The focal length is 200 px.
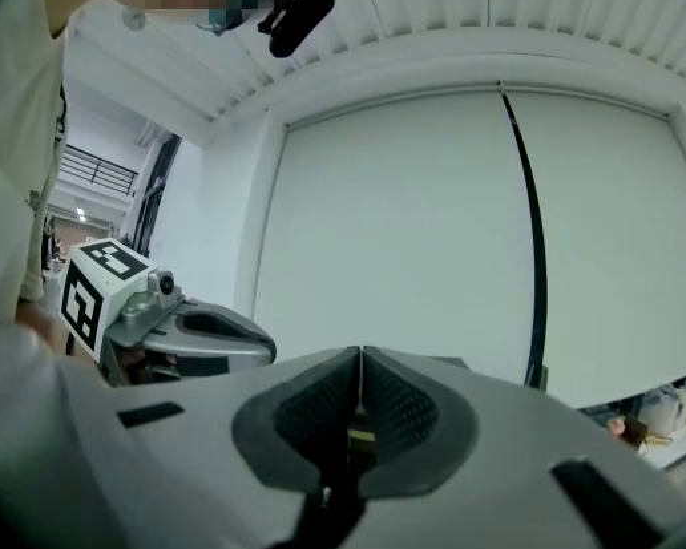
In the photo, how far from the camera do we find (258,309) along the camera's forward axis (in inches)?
56.38

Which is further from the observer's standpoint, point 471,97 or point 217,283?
point 217,283

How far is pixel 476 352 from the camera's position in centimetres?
86.1

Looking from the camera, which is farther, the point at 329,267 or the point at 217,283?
the point at 217,283

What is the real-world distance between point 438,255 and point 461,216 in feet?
0.838

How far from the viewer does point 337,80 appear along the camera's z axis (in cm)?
110.2

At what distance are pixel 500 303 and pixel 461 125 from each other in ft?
3.568

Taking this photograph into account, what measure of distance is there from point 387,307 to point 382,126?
1205 millimetres

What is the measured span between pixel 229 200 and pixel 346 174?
100.5cm

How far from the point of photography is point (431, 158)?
0.999 metres

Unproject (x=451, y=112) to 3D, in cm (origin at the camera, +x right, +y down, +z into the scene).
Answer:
(70.0, -105.1, 94.6)

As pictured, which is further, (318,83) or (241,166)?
(241,166)

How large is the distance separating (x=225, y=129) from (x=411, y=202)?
219.5cm

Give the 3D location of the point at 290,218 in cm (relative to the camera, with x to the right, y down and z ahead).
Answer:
(-38.3, -39.6, 139.3)

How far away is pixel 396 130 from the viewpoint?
110.3 centimetres

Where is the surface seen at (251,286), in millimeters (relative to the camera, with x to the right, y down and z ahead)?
(-669, 97, 1431)

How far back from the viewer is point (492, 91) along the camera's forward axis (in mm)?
808

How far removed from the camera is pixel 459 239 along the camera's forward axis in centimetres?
92.7

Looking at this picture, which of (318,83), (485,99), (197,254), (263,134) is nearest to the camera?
(485,99)

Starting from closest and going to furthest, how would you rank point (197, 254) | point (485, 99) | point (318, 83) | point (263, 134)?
point (485, 99) < point (318, 83) < point (263, 134) < point (197, 254)

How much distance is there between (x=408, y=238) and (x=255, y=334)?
39.25 inches

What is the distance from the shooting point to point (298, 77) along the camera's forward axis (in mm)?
1194

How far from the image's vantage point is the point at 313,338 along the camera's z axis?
1.224m
